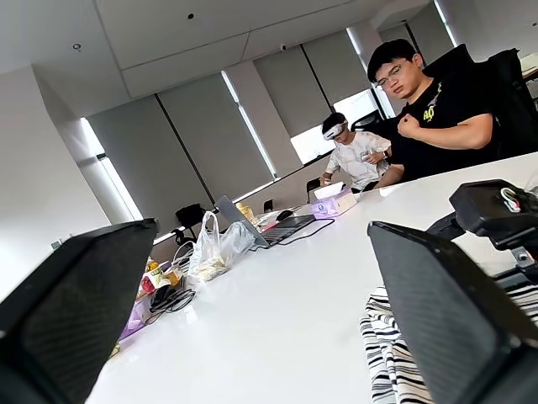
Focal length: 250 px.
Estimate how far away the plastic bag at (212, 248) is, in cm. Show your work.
Real span ≈ 16.2 cm
Edges: (195, 243), (238, 257)
Span in pixels = sqrt((238 - 195)^2 + (257 - 243)^2) = 45 px
Depth = focal length * real span / span in pixels = 250 * 16.2 / 45 = 90.0 cm
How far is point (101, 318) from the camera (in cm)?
6.4
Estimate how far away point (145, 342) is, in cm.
63.5
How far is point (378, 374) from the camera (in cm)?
23.3
